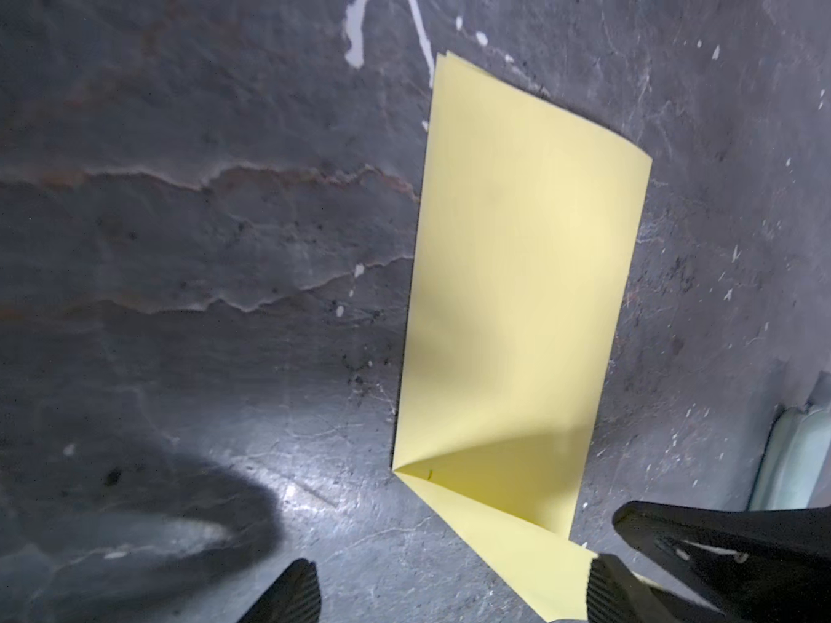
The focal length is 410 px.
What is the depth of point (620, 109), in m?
0.139
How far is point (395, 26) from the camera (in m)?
0.085
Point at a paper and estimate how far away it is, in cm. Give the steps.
Location: (536, 180)
Edge pixels: (480, 556), (545, 102)
Size in pixels = √((545 − 480)² + (556 − 102)²) = 459 px
Actual size ≈ 14.4 cm
Depth = focal length × actual size ÷ size in pixels = 410 × 14.4 ÷ 459 = 12.9 cm
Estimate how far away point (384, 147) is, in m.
0.091
